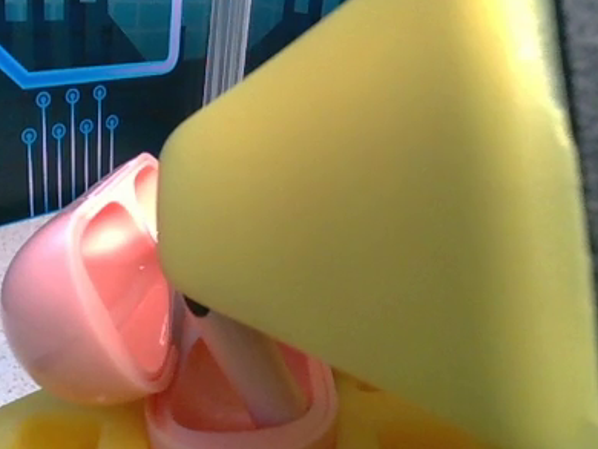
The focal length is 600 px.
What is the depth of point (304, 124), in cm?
4.4
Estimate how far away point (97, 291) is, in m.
0.060
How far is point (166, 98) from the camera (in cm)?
78.5
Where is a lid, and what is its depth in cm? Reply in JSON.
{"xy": [91, 311], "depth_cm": 5.5}
